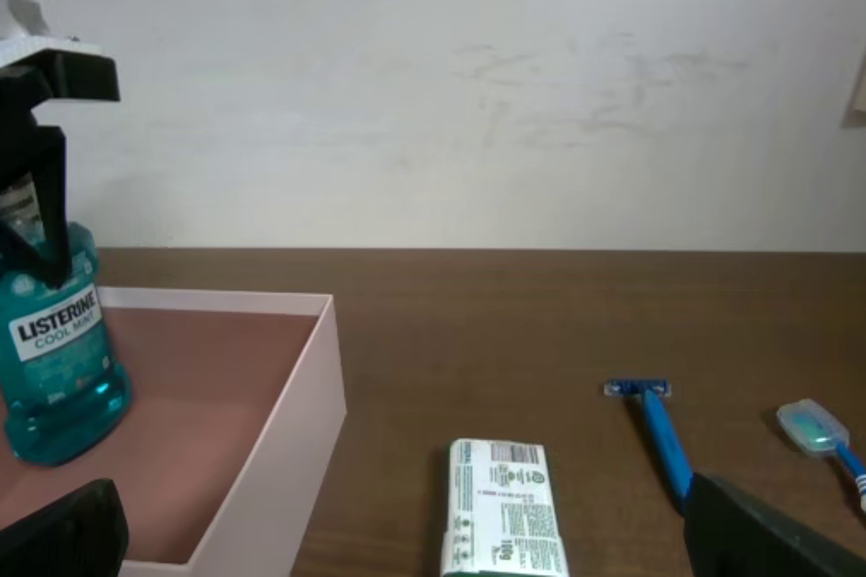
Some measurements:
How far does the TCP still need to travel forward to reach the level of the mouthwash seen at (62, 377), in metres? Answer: 0.194 metres
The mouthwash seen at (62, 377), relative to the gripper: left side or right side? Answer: left
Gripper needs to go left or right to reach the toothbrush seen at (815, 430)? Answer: right
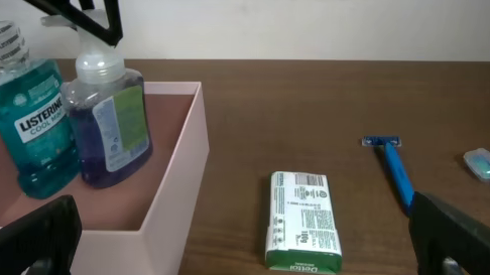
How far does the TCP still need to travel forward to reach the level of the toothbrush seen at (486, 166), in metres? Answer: 0.197 metres
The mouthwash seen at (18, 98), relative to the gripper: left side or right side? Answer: left
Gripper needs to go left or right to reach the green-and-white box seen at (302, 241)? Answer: right
